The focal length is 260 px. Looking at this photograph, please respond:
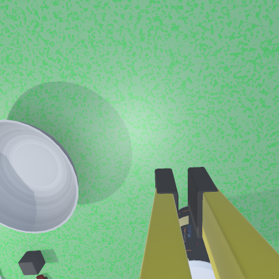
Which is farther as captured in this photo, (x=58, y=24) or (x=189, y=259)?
(x=58, y=24)

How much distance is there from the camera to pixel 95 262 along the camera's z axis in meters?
0.449

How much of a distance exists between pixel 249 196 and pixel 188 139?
11.9 centimetres

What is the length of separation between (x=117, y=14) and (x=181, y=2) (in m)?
0.074

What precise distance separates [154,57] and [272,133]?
17.4 centimetres

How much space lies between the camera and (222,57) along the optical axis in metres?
0.299

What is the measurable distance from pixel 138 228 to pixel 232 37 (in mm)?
300

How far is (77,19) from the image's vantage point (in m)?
0.313

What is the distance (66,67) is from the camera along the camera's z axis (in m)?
0.336

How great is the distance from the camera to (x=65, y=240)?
1.454 ft

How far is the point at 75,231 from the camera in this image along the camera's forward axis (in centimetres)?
43.2

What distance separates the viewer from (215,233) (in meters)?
0.080

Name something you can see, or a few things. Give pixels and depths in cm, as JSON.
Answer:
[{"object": "bowl", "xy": [18, 175], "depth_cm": 40.6}, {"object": "block", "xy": [32, 262], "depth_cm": 43.7}]

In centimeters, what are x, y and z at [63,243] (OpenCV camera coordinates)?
(-12.9, 17.7, 44.6)

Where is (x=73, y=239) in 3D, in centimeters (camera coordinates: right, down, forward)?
(-11.0, 16.9, 43.9)

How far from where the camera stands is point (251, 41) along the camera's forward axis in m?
0.288

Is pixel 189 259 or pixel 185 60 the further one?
pixel 185 60
